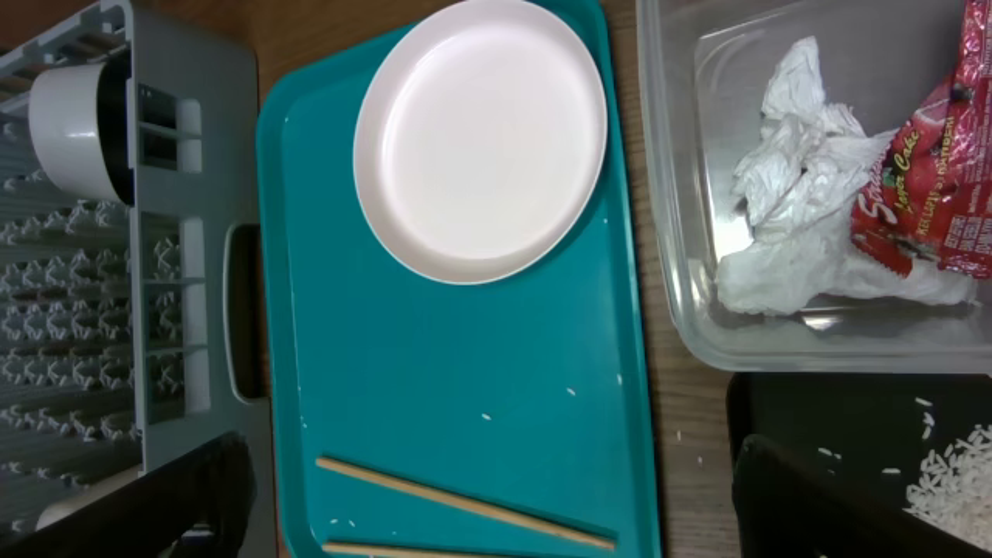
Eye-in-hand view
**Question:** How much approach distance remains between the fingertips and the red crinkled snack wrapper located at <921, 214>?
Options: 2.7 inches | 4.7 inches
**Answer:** 4.7 inches

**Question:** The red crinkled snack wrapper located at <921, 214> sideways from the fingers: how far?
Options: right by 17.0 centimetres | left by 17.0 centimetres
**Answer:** right by 17.0 centimetres

